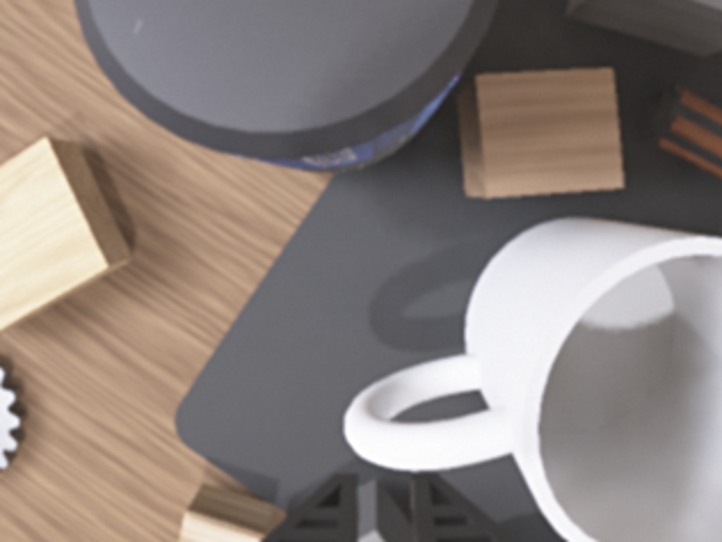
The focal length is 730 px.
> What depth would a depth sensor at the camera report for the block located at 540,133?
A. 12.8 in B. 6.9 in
B
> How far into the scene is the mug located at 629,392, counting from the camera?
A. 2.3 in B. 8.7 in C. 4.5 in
B
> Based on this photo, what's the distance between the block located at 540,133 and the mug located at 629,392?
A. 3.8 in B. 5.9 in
A
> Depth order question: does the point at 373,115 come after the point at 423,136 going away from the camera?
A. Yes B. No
B
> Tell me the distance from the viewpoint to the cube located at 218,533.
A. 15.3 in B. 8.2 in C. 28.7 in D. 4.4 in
B
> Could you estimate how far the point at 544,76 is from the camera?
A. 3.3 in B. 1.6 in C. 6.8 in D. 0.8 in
C
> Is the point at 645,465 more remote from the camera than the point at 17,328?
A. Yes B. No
B
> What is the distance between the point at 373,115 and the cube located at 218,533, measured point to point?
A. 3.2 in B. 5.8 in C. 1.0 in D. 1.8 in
B
